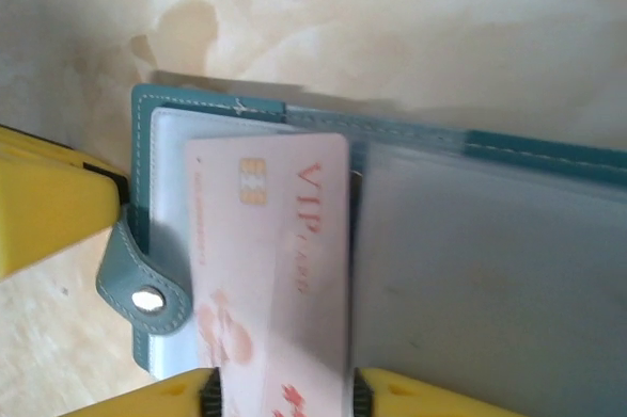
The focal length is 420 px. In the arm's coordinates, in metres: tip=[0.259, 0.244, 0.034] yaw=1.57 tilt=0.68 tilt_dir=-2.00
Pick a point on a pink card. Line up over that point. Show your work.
Pink card: pixel (269, 290)
Spot straight below the gripper: (316, 367)
Offset right in the picture: about -0.014 m
Offset up in the picture: about 0.017 m
Picture right, in the arm's axes = (cos(yaw), sin(yaw)) = (cos(1.57), sin(1.57)) = (0.001, 1.000)
Picture up, in the arm's axes = (-sin(yaw), cos(yaw)) = (-1.000, 0.001)
Move = offset right * picture right + offset up * picture up = -0.014 * (0.001, 1.000) + 0.017 * (-1.000, 0.001) = (-0.017, -0.014) m
Goal = tip + move = (0.259, 0.244) + (-0.017, -0.014) = (0.242, 0.230) m
Distance to move = sqrt((-0.017)^2 + (-0.014)^2) = 0.022 m
Lined up to begin with (within 0.02 m)? 0.022 >= 0.02, so no
